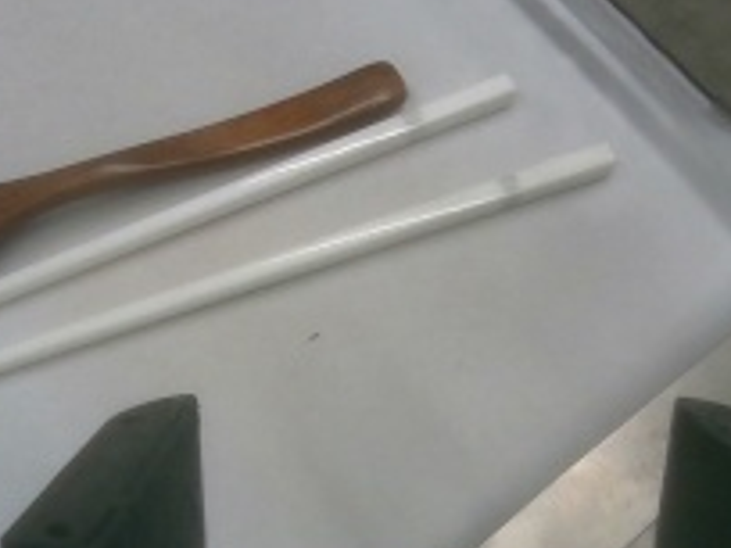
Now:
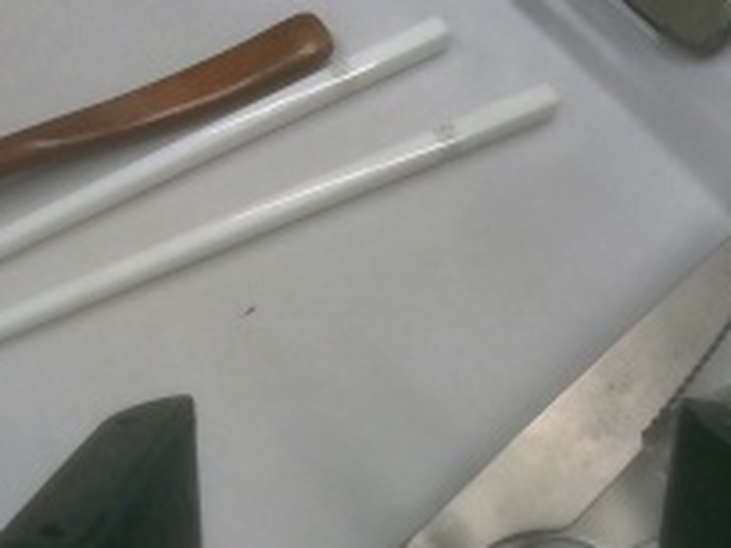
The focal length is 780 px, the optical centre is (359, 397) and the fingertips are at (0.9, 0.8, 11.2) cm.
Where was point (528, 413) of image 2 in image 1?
[575, 453]
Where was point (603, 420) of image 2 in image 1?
[645, 464]
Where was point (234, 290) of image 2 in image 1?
[300, 317]
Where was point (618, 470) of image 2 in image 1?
[657, 513]
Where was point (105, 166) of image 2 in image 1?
[187, 192]
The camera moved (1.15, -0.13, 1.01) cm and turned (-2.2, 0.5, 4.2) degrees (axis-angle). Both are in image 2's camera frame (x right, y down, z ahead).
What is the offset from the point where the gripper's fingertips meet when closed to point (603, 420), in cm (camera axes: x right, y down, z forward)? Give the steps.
Match in image 1: (645, 464)
Lens distortion: small
Without the rotation = (645, 464) rotated by (2.2, -0.5, -4.2) degrees = (640, 413)
Parallax in x = 640 - 603 = 37 px
Pixels from centre = 640 - 359 = 281 px
Depth = (focal length · move right - pixels from centre · move ahead) / parallax = (780 · 1.15 - 281 · 1.01) / 37 = (897 - 283.81) / 37 = 613.19 / 37 = 16.6 cm
Right of the camera = (x - centre x) · depth / focal length = (603 - 359) · 16.6 / 780 = 5.2 cm
Down from the camera = (y - centre y) · depth / focal length = (420 - 397) · 16.6 / 780 = 0.5 cm
Offset = (right, down, depth) - fingertips = (5.2, 0.5, 16.6) - (0.9, 0.8, 11.2) = (4.3, -0.3, 5.4) cm
If I closed now, would that point be between the fingertips? no
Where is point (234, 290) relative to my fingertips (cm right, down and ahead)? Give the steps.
Match in image 1: (300, 317)
Lens distortion: small
Without the rotation = (300, 317) rotated by (2.2, -0.5, -4.2) degrees = (286, 291)
Parallax in x = 286 - 234 = 52 px
Pixels from centre = 286 - 359 = -73 px
Depth = (focal length · move right - pixels from centre · move ahead) / parallax = (780 · 1.15 - (-73) · 1.01) / 52 = (897 - (-73.73)) / 52 = 970.73 / 52 = 18.7 cm
Right of the camera = (x - centre x) · depth / focal length = (234 - 359) · 18.7 / 780 = -3.0 cm
Down from the camera = (y - centre y) · depth / focal length = (290 - 397) · 18.7 / 780 = -2.6 cm
Offset = (right, down, depth) - fingertips = (-3.0, -2.6, 18.7) - (0.9, 0.8, 11.2) = (-3.9, -3.4, 7.5) cm
If I closed now, would that point be between the fingertips? no
